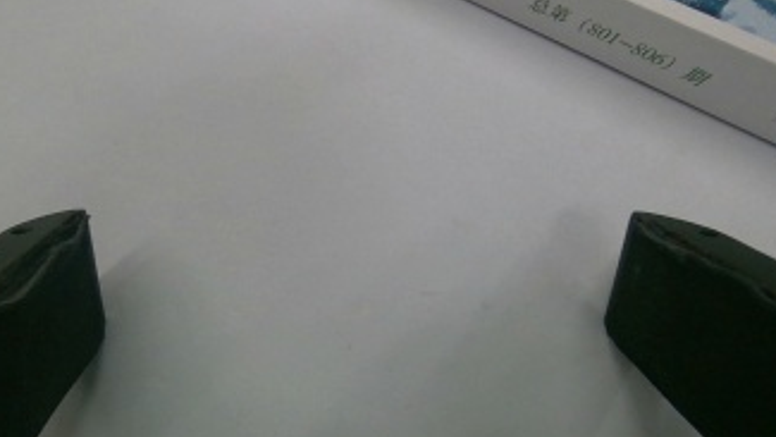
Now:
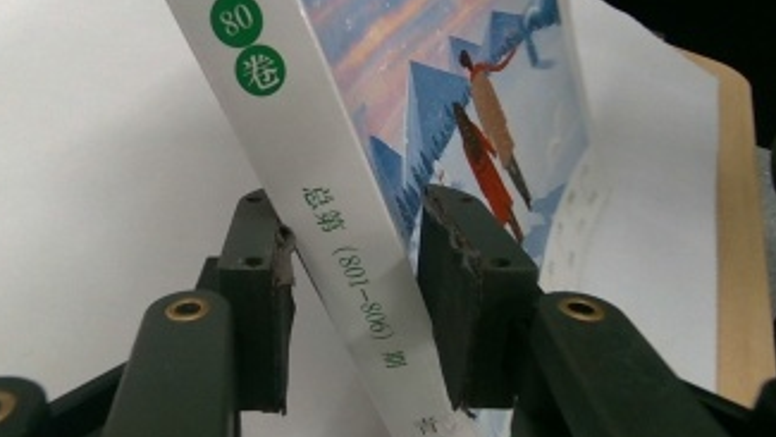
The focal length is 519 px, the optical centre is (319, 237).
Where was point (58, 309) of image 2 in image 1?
out of view
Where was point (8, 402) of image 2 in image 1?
on the gripper
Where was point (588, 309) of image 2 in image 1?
on the gripper
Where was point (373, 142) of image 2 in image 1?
out of view
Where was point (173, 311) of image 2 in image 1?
on the gripper
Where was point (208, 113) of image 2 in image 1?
out of view
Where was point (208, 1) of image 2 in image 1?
moved
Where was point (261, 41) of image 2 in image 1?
moved
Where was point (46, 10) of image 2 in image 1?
out of view
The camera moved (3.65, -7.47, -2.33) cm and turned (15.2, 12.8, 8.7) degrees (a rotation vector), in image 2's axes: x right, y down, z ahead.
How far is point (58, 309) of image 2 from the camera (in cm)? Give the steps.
Match in image 1: out of view, so can't triangulate
Depth ≈ 17.7 cm
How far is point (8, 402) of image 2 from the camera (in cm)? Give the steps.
Match in image 1: it moves with the camera, so can't triangulate
Depth ≈ 5.8 cm
